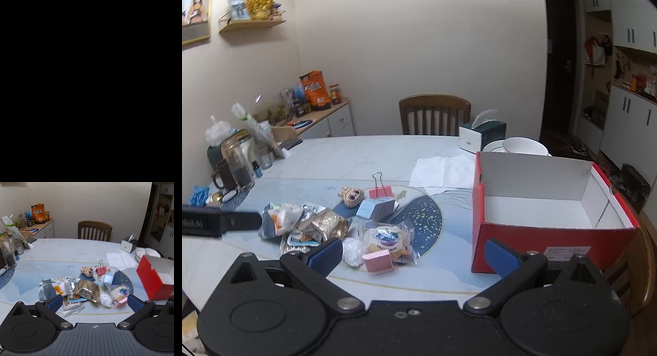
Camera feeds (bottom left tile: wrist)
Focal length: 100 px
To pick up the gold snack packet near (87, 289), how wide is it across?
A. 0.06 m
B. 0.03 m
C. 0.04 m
A
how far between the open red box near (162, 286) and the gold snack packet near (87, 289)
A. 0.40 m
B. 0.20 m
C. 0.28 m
C
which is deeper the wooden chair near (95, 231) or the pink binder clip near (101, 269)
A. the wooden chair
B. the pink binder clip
A
